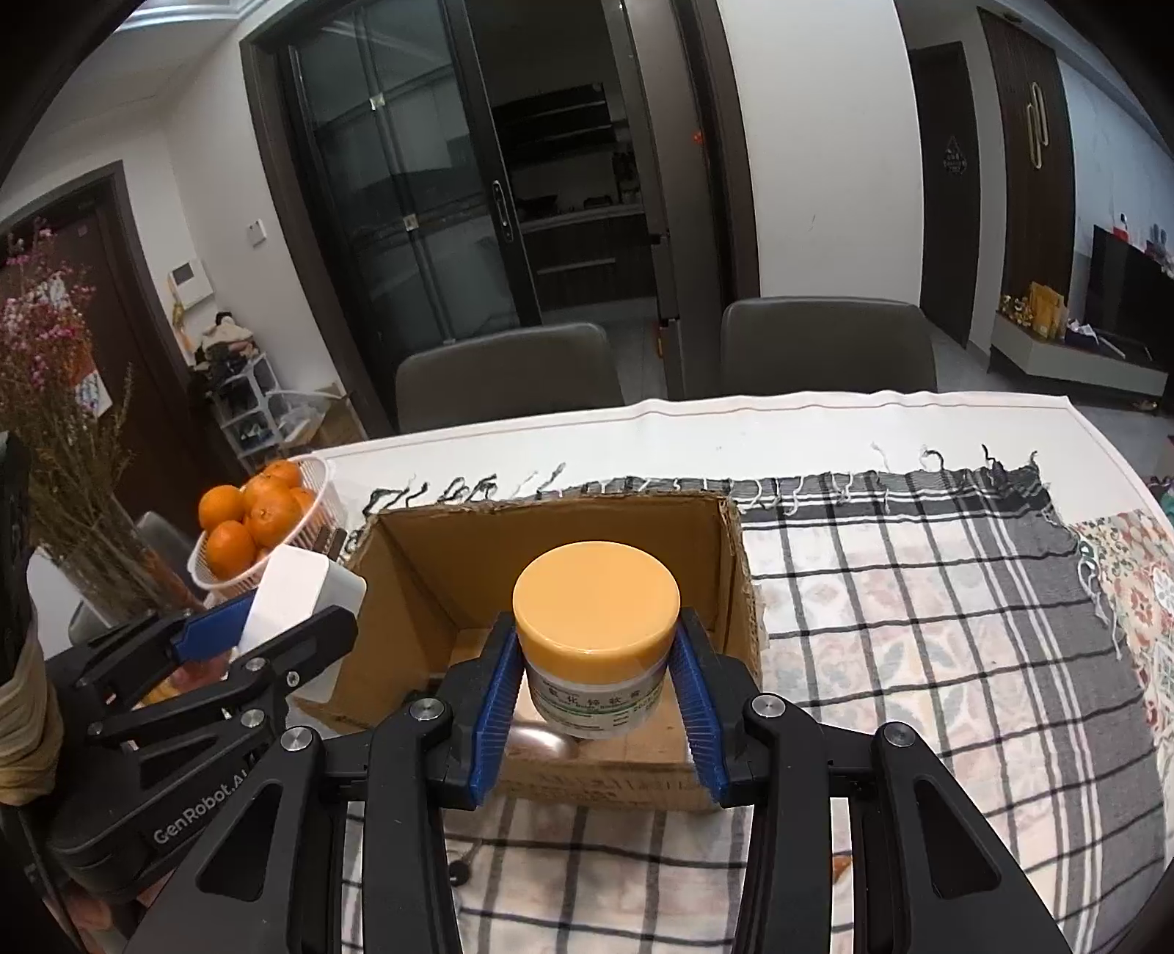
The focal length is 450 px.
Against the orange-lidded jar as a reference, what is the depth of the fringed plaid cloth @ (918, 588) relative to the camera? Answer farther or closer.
Farther

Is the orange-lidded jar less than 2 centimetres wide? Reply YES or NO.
NO

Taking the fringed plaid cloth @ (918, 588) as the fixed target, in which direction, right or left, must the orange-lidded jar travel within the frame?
Right

